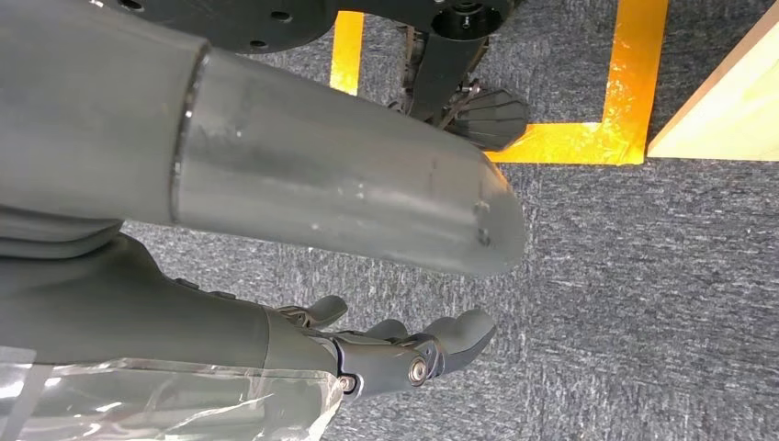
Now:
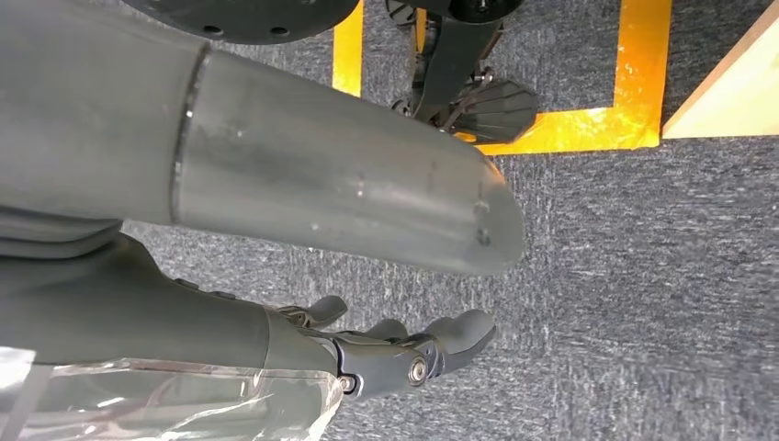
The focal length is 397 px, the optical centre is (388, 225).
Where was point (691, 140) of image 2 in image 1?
[674, 160]
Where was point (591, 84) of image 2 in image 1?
[582, 99]
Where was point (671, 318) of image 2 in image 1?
[643, 332]
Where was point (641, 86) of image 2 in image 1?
[630, 104]
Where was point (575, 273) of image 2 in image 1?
[554, 283]
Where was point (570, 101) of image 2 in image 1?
[561, 114]
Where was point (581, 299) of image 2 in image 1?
[558, 308]
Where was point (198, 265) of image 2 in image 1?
[189, 252]
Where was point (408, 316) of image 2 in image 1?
[390, 314]
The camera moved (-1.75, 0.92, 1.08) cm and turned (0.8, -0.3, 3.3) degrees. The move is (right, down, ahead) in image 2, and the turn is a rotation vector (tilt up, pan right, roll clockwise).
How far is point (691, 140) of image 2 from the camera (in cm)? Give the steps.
Same point in image 1: (674, 160)
Lens distortion: small
Corrected for the turn = (674, 160) rotated by (-0.8, 0.3, -3.3) degrees = (672, 149)
Shift in x = 672 - 691 = -19 px
Pixels from centre = 672 - 388 = 284 px
Depth = (focal length * move right - pixels from centre * move ahead) / shift = (397 * (-1.75) - 284 * 1.08) / (-19) = (-694.75 - 306.72) / (-19) = -1001.47 / (-19) = 52.7 cm
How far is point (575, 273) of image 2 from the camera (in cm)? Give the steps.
Same point in image 1: (554, 283)
Lens distortion: small
Corrected for the turn = (554, 283) rotated by (-0.8, 0.3, -3.3) degrees = (560, 279)
Shift in x = 560 - 575 = -15 px
Pixels from centre = 560 - 388 = 172 px
Depth = (focal length * move right - pixels from centre * move ahead) / shift = (397 * (-1.75) - 172 * 1.08) / (-15) = (-694.75 - 185.76) / (-15) = -880.51 / (-15) = 58.7 cm
